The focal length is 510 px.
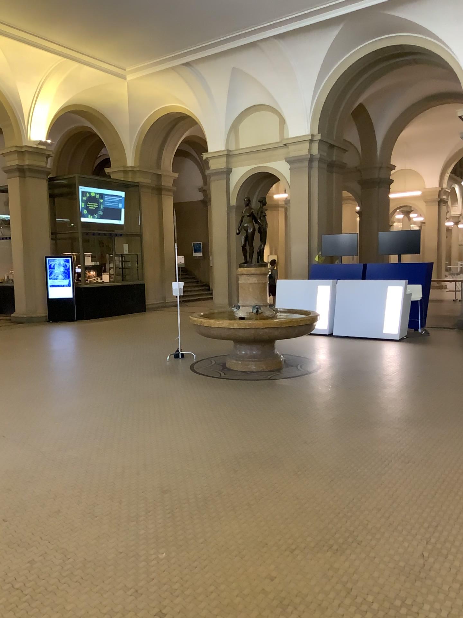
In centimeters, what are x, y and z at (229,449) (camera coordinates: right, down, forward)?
(-1, 123, 432)

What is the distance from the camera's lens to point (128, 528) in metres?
3.07

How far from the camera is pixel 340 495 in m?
3.45

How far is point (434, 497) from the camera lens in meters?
3.38

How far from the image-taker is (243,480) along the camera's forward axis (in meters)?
3.71

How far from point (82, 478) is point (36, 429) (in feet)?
4.08

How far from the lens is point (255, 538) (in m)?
2.93

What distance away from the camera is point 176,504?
336cm

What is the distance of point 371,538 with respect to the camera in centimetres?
291

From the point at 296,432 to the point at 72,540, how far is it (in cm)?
232

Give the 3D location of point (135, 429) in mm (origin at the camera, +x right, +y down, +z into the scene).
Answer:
(-898, 1198, 4820)

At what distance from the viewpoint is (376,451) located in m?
4.19

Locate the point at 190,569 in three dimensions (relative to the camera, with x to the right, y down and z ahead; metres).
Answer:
(-0.21, 1.38, 2.65)

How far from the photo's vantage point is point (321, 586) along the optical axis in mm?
2502
